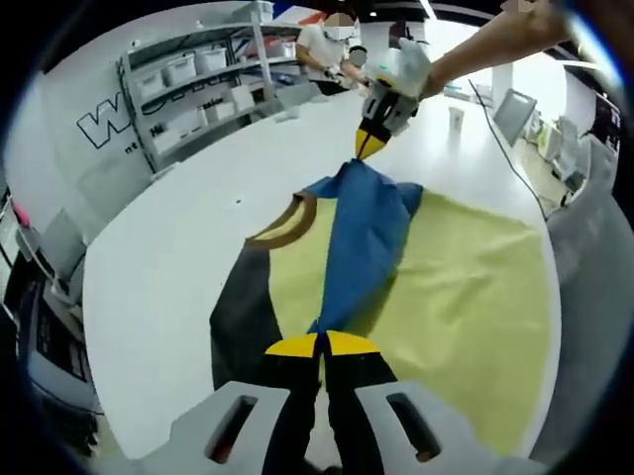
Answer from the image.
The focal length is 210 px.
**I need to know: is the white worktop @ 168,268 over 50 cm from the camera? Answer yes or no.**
No

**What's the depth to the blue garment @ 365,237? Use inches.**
The blue garment @ 365,237 has a depth from the camera of 8.8 in.

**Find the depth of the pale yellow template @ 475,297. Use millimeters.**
The pale yellow template @ 475,297 appears at a camera distance of 186 mm.

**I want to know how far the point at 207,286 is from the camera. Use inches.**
The camera sees the point at 207,286 at a depth of 10.0 in.

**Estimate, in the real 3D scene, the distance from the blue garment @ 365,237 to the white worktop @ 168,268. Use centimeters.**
A straight line from the blue garment @ 365,237 to the white worktop @ 168,268 would be 31.8 cm long.

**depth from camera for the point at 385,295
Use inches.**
The camera is separated from the point at 385,295 by 8.4 in.

